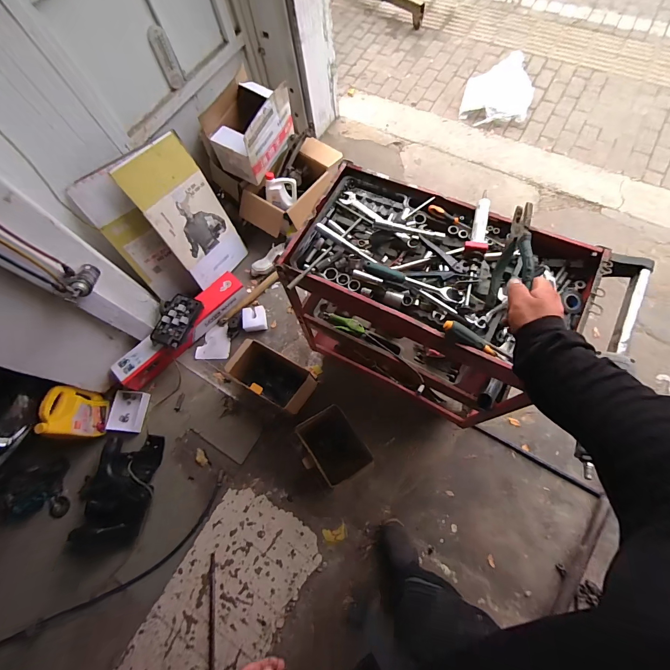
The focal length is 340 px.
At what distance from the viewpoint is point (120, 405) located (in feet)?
5.044

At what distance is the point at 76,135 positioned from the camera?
1.235m

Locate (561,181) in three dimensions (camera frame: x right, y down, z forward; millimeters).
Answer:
(1279, -863, 1934)

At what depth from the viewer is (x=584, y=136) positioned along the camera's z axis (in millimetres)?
2037

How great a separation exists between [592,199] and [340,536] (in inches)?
81.50

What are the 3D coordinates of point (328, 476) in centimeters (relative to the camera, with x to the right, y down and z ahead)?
(-2.4, 52.7, 127.5)

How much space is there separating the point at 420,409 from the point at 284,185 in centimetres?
125.4

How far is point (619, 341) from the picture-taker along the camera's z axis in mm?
726

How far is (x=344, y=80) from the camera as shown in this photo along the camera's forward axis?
2378 mm

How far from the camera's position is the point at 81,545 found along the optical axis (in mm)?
1294

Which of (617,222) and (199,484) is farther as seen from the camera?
(617,222)

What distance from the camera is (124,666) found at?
3.997ft

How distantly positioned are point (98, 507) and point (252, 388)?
0.728 m

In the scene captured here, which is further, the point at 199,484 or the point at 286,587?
the point at 199,484

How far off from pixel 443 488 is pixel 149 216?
1.622m

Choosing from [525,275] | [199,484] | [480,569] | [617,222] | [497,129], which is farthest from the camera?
[497,129]

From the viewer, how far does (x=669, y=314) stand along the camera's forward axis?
1.607 m

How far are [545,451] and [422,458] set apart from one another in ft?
1.655

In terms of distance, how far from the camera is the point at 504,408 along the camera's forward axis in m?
0.996

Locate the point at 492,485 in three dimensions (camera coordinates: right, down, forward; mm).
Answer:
(632, 608, 1378)

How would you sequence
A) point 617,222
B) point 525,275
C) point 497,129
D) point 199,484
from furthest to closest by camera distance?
point 497,129, point 617,222, point 199,484, point 525,275

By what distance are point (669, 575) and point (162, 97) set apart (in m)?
1.975

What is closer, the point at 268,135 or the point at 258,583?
the point at 258,583
